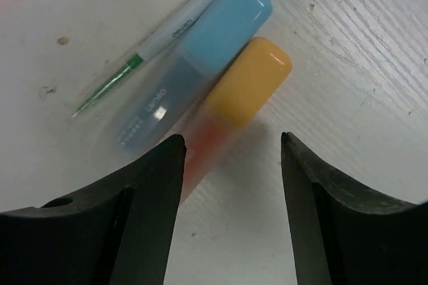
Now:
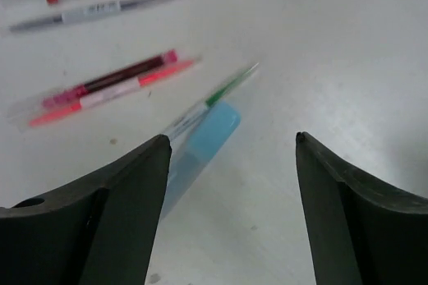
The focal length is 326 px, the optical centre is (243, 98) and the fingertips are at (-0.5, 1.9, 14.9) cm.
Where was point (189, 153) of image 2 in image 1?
[184, 58]
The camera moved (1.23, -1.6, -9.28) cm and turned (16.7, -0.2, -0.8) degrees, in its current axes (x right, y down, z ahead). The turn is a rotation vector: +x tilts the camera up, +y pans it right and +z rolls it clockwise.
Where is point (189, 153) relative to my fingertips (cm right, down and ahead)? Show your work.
In image 1: (184, 58)
Lens distortion: small
Corrected for the turn = (184, 58) rotated by (-16.7, 0.2, 0.8) degrees = (185, 153)
Disparity in x = 185 - 189 = -4 px, too small to triangulate
Depth by eye ≈ 24.6 cm
Right of the camera = (x - centre x) * depth / focal length = (189 - 243) * 24.6 / 326 = -4.1 cm
Down from the camera = (y - centre y) * depth / focal length = (153 - 98) * 24.6 / 326 = 4.2 cm
Offset = (right, down, depth) - fingertips = (-4.1, 4.2, 24.6) - (-0.5, 1.9, 14.9) = (-3.6, 2.3, 9.7) cm
If I closed now, would that point be between the fingertips? no
